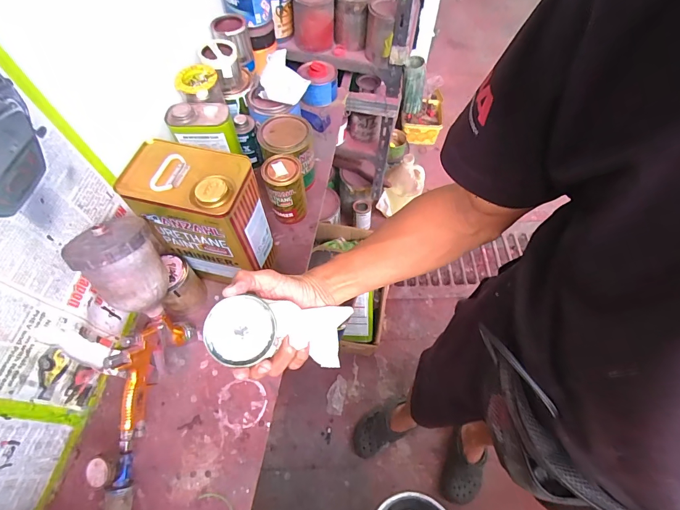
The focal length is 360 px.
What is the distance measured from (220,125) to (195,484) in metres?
0.58

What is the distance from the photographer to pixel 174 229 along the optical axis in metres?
0.53

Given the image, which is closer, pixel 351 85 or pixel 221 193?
pixel 221 193

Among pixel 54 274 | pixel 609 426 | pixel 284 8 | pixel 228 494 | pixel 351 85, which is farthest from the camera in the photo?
pixel 351 85

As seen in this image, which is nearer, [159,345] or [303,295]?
[303,295]

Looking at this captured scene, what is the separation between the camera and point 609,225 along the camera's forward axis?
0.21 metres

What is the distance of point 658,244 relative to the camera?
18.8 cm

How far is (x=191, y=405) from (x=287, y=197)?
1.276ft

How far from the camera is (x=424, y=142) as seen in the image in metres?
1.81

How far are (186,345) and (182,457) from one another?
0.564 ft

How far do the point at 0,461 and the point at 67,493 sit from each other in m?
0.14

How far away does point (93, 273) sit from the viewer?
1.505 feet

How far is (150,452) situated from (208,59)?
69.6 centimetres

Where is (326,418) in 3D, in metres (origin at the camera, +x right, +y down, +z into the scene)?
(-0.047, 0.559, 1.224)

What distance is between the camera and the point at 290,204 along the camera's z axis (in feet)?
2.26

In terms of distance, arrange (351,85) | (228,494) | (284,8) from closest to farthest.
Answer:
(228,494) → (284,8) → (351,85)

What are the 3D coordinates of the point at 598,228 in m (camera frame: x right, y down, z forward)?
(0.155, -0.016, 0.215)

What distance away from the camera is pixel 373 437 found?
1.17 metres

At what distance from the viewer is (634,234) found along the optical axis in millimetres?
197

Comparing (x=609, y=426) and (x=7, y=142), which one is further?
(x=7, y=142)

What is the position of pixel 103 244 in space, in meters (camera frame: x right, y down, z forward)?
(-0.300, -0.014, 0.455)

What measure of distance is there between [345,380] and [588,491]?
0.98 m

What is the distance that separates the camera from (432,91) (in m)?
1.91
